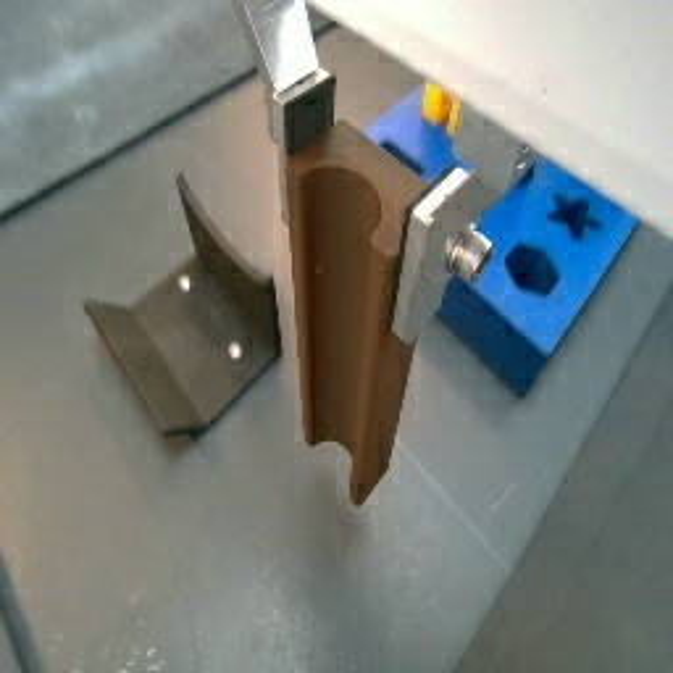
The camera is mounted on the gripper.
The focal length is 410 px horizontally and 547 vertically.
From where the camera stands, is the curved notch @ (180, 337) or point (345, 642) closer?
Point (345, 642).
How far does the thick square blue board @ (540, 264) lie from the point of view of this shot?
34.2 cm.
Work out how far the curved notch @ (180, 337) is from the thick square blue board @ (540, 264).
30.6 cm.
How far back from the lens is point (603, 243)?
34.0 cm.
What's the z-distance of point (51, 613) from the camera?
26.2 cm.
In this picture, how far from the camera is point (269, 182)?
44.7 cm.
